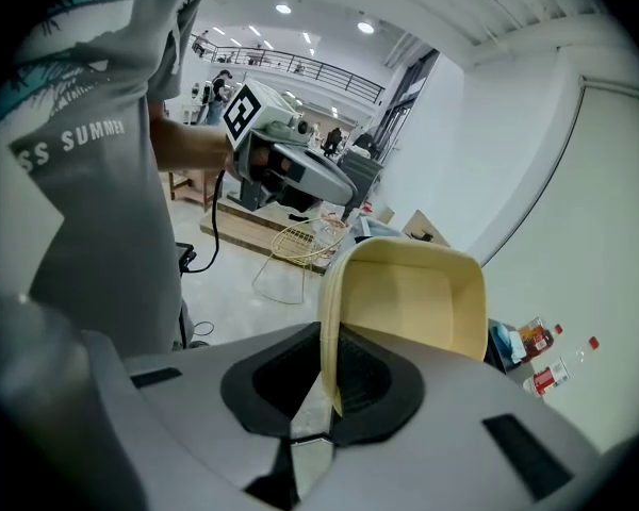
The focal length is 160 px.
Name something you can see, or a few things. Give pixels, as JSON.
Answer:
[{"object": "tan container", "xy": [413, 297]}]

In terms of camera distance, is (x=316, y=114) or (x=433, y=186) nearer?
(x=433, y=186)

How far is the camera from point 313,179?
15.8 cm

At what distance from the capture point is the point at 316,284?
1593 millimetres

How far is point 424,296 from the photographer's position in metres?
0.153

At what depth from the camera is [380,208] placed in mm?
1844

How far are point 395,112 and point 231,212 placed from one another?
4547mm

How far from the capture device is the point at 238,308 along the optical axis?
3.795 ft

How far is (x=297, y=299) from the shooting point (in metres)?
1.404

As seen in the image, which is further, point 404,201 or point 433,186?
point 404,201

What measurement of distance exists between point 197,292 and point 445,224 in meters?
1.930

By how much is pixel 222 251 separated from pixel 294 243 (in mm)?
741

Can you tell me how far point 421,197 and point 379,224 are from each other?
56.8 centimetres

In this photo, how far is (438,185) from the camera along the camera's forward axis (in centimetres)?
107.6

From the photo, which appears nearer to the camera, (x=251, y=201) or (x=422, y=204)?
(x=251, y=201)

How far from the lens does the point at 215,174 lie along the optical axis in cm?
155.4

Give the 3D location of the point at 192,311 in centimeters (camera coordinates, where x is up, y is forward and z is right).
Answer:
(-41.9, 99.5, -94.1)

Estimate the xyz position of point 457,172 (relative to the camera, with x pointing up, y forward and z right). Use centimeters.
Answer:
(61.4, 87.5, 103.2)
